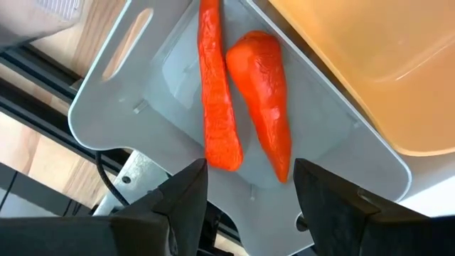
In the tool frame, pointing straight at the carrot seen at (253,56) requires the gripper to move up.
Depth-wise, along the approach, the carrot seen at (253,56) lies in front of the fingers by 6.9 centimeters.
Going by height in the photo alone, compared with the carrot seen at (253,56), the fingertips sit lower.
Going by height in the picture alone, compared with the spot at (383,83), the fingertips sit lower.
